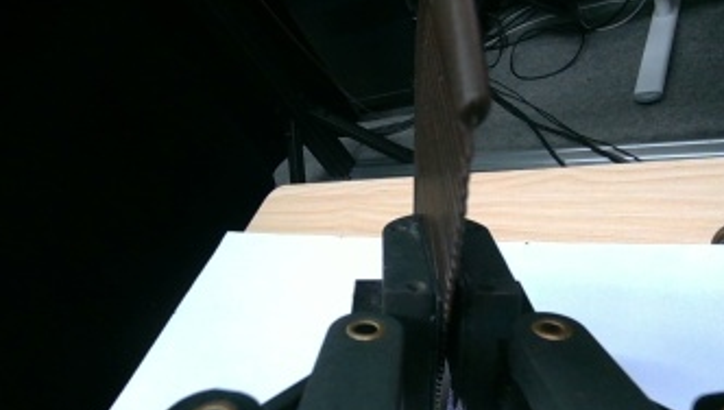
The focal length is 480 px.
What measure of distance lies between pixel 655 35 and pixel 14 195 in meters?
1.68

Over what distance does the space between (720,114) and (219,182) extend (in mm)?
1351

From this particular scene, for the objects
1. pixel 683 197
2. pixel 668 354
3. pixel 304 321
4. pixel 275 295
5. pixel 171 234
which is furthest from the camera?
pixel 171 234

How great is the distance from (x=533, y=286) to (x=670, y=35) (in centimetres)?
132.8

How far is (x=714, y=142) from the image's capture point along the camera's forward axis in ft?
3.45

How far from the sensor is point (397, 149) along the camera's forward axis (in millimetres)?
1580

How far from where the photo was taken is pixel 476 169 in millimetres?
1445

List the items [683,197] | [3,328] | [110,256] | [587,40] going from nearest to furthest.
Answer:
[683,197] < [3,328] < [110,256] < [587,40]

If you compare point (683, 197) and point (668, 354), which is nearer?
point (668, 354)

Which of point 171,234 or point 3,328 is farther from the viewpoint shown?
point 171,234

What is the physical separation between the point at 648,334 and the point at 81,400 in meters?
1.28

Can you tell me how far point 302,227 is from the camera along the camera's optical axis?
0.58 meters

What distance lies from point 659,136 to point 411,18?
30.38 inches

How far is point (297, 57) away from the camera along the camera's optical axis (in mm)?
1479

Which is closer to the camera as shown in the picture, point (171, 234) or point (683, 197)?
point (683, 197)

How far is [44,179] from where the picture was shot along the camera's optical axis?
1.10m

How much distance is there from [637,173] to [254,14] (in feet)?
4.06

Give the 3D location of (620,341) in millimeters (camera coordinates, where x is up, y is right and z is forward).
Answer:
(-85, 162, 282)

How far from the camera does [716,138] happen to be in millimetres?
1057

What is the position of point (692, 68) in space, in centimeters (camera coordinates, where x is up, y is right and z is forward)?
(36.6, 88.5, 122.5)

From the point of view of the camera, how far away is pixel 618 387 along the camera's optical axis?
5.8 centimetres

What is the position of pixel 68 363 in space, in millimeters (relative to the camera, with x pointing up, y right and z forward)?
(-373, -688, 1136)

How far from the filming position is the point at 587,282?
0.32 m
